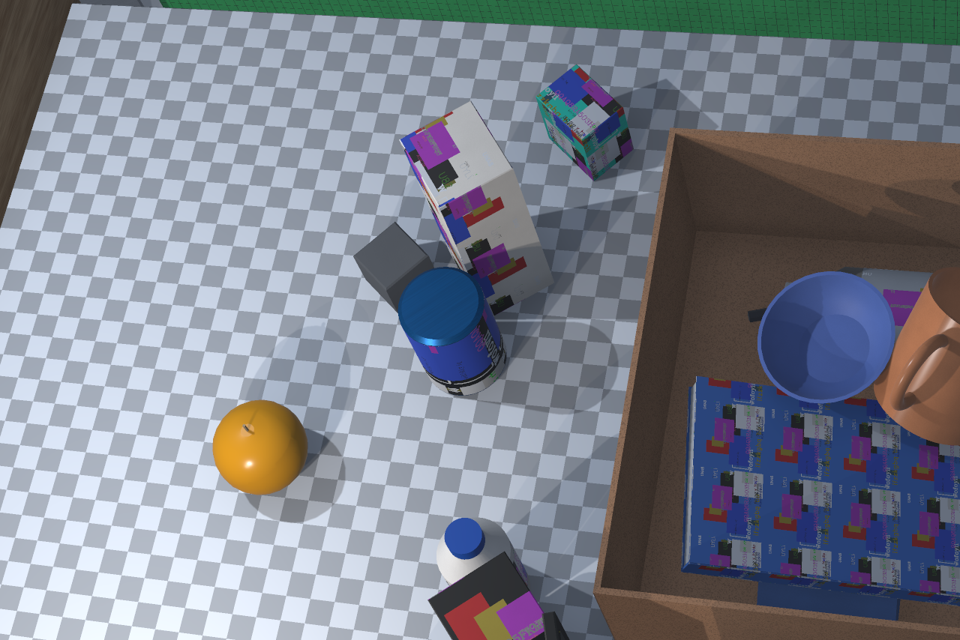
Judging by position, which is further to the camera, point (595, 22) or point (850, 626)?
point (595, 22)

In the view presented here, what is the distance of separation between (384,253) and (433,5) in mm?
500

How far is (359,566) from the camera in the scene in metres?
1.744

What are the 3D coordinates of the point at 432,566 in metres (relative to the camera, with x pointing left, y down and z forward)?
(0.040, 0.208, 1.731)

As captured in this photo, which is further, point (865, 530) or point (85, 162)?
point (85, 162)

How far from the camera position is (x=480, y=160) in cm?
165.8

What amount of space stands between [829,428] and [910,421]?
70mm

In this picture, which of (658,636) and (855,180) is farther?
(855,180)

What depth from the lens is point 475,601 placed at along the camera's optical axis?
1.503m

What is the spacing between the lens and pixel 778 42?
6.206 ft

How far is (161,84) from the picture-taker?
2.010 m

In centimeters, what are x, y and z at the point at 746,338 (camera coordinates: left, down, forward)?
(-22.9, 1.6, 176.3)

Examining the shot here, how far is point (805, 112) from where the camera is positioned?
1853mm

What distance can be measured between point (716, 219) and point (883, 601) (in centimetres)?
38.8

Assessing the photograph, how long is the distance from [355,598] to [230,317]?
30.4cm

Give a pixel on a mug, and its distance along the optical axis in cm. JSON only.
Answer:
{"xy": [927, 364], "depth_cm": 152.1}

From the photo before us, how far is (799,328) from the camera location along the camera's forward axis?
5.320 feet

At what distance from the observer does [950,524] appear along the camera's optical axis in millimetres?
1577
